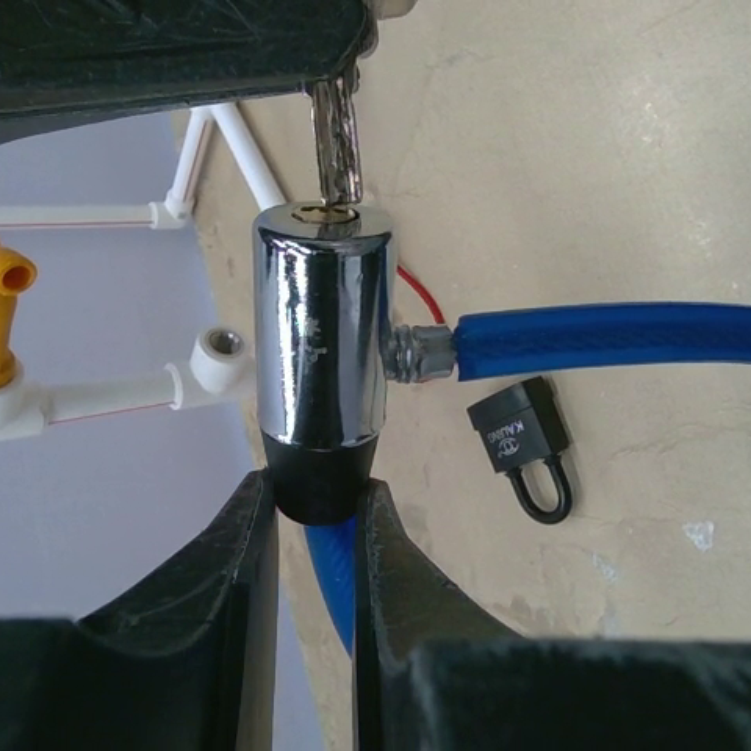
For my lab report, what is the width of the black padlock at (518, 423)?
1. 3.4 centimeters 2. 4.9 centimeters
2.

How long is the black padlock at (518, 423)?
1. 3.9 centimeters 2. 1.9 centimeters 3. 8.4 centimeters 4. 0.9 centimeters
3.

